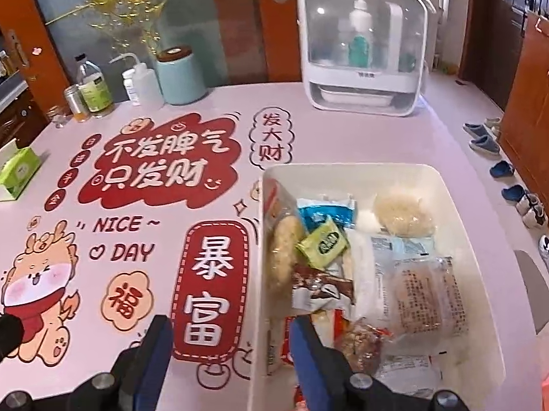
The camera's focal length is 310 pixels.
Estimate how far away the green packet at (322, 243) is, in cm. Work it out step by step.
Physical size ≈ 4.2 cm
Edges: (312, 231), (335, 259)
Size in pixels = √((335 - 312)² + (259 - 231)²) = 36 px
Distance from the camera = focal length · physical size / size in pixels = 310 · 4.2 / 36 = 36.2 cm
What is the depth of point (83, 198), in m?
0.534
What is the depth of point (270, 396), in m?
0.283
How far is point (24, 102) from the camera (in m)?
1.359
